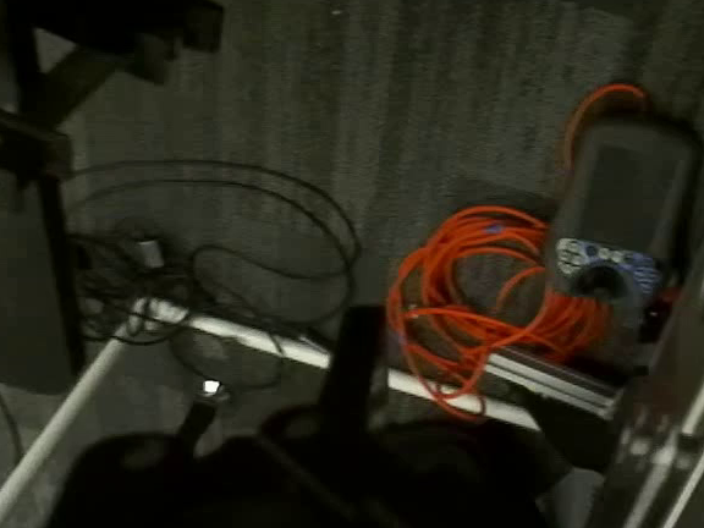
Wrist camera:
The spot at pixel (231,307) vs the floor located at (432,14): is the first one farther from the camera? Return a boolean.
True
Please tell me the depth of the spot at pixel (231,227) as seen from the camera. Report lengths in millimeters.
1519 millimeters from the camera.
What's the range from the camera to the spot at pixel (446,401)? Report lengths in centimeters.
About 150.0 centimeters from the camera.
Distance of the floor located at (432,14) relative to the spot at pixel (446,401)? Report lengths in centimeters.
Straight line: 65.5 centimeters.
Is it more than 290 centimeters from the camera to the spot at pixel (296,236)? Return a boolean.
False
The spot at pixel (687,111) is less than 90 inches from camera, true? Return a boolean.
True
